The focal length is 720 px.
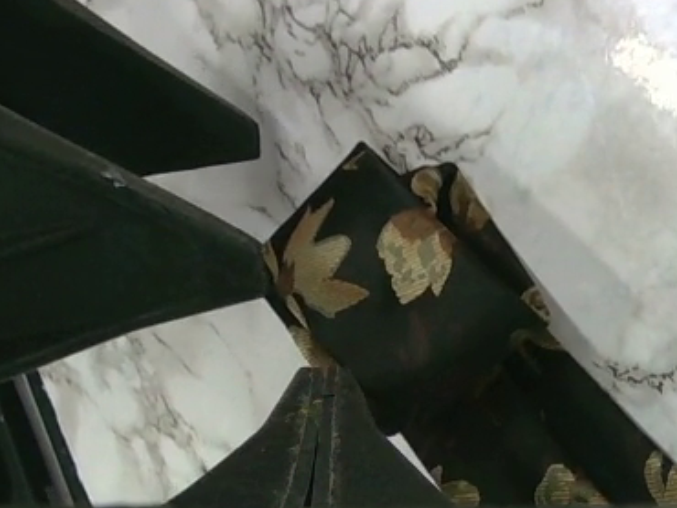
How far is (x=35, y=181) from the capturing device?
5.12 inches

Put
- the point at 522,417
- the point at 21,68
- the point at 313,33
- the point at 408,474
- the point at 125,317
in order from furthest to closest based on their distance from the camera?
the point at 313,33 → the point at 21,68 → the point at 522,417 → the point at 125,317 → the point at 408,474

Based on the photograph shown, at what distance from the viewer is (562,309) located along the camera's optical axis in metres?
0.176

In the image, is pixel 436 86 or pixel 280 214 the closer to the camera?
pixel 436 86

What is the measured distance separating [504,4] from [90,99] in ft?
0.393

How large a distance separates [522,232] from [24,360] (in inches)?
4.75

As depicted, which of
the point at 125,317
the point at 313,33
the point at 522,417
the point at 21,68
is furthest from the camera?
the point at 313,33

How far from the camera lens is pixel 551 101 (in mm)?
185

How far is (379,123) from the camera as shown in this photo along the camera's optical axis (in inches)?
8.63

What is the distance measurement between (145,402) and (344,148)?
0.419 feet

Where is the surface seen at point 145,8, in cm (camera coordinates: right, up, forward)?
(-8.0, 10.2, 30.6)

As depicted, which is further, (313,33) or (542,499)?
(313,33)

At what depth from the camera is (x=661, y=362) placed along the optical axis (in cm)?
16.0

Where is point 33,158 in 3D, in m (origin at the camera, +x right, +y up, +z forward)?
(-0.053, 0.017, 0.127)

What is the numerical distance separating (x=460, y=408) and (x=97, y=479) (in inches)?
7.16

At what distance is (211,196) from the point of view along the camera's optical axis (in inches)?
10.41

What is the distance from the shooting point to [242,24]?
265mm

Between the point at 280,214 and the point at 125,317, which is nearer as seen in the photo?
the point at 125,317

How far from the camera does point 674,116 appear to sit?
165 mm

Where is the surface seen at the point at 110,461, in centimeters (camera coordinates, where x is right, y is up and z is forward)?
(-9.1, -8.3, 28.6)

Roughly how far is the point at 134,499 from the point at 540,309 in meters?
0.182

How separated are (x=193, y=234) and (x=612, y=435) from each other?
103mm

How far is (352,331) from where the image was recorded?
0.526 ft
